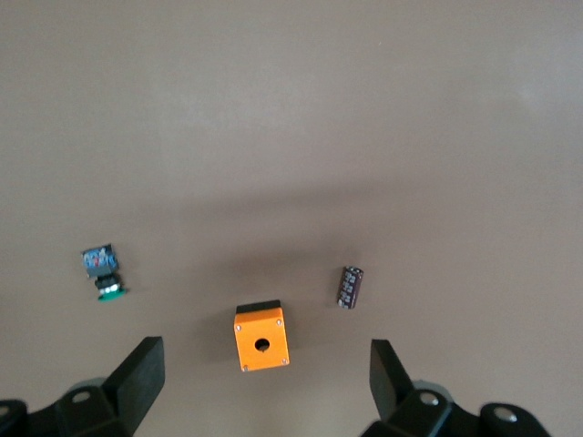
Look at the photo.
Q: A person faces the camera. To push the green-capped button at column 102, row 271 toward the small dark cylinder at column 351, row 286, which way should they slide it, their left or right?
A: left
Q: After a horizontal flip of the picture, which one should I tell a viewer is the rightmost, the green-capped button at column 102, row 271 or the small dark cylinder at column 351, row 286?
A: the green-capped button
